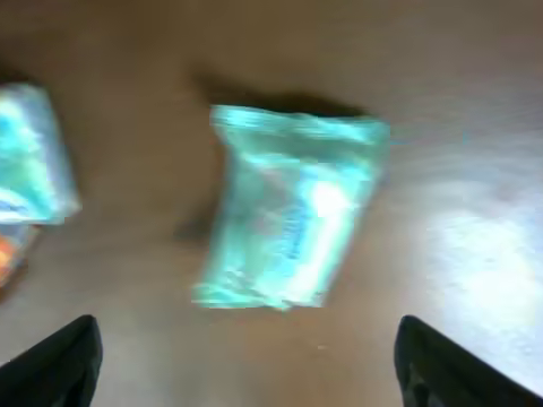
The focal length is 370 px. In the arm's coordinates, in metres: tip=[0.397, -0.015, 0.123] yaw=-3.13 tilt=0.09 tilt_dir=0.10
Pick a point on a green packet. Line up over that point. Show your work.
Green packet: at (307, 158)
Where the gripper would land: (262, 187)
Offset right in the picture ≈ 0.021 m
Offset up in the picture ≈ 0.017 m
Picture right, in the arm's axes = (cos(yaw), sin(yaw)) = (cos(-3.13), sin(-3.13)) = (-1.000, -0.012)
Picture up, in the arm's axes = (-sin(yaw), cos(yaw)) = (0.012, -1.000)
Move = offset right · picture right + offset up · picture up = 0.021 · (-1.000, -0.012) + 0.017 · (0.012, -1.000) = (-0.021, -0.017) m
Target = tip + move = (0.397, -0.015) + (-0.021, -0.017) = (0.376, -0.032) m
Length of the move = √((-0.021)² + (-0.017)²) = 0.027 m
Lined up to begin with (within 0.02 m)? 0.027 ≥ 0.02, so no
